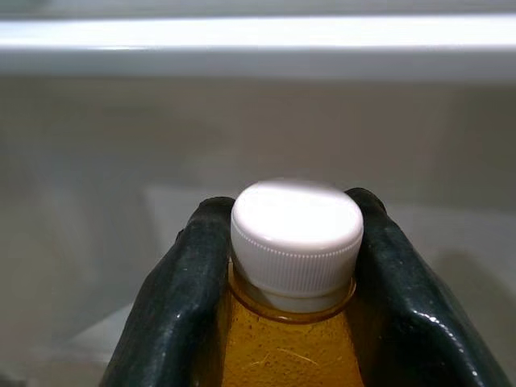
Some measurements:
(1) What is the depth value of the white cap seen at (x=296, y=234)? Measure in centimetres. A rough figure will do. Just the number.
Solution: 6
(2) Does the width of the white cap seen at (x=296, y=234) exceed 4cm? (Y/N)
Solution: N
